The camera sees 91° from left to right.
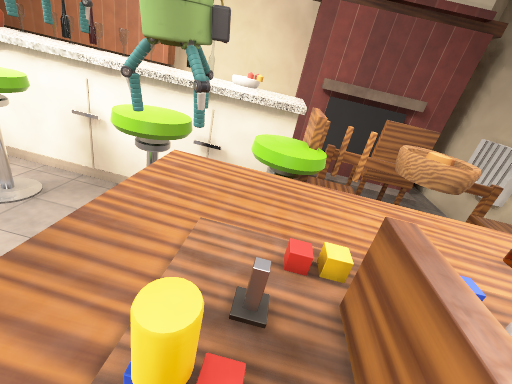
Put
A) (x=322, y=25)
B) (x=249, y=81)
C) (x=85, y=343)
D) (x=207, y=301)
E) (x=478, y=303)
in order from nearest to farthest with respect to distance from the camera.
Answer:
(x=478, y=303)
(x=85, y=343)
(x=207, y=301)
(x=249, y=81)
(x=322, y=25)

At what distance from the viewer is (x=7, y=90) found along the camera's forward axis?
148.0 centimetres

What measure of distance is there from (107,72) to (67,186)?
96.5 cm

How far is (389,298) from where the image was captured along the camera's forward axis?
0.323 metres

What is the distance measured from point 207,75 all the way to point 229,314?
0.378 meters

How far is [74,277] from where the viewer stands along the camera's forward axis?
42.8cm

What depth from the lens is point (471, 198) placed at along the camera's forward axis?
295.1cm

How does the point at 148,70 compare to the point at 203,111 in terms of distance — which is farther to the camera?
the point at 148,70

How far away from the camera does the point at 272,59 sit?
375.1 centimetres

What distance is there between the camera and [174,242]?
0.559 meters

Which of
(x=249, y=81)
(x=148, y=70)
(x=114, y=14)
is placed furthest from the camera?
(x=114, y=14)

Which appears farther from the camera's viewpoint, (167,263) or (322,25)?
(322,25)

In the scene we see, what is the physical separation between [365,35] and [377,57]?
29.2 centimetres

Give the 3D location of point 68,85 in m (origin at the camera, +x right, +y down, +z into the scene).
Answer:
(-1.457, -0.828, 1.953)

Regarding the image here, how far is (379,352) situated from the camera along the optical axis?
315 millimetres

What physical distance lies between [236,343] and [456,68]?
3.933 m

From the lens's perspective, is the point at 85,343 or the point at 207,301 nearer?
the point at 85,343

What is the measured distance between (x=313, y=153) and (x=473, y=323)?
119.7 cm

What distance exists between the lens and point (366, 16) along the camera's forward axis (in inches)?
113.75

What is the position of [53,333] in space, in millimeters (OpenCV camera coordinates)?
(-278, 194, 345)

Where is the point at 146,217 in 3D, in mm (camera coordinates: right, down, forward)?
(-269, 63, 617)

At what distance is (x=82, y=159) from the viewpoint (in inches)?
87.04

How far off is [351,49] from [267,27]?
1296 mm
